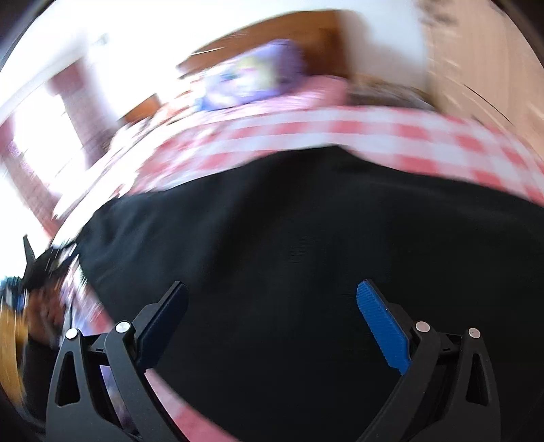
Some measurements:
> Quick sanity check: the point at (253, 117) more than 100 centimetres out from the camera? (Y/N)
N
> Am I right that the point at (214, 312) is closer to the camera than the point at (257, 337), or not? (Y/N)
N
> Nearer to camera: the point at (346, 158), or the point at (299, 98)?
The point at (346, 158)
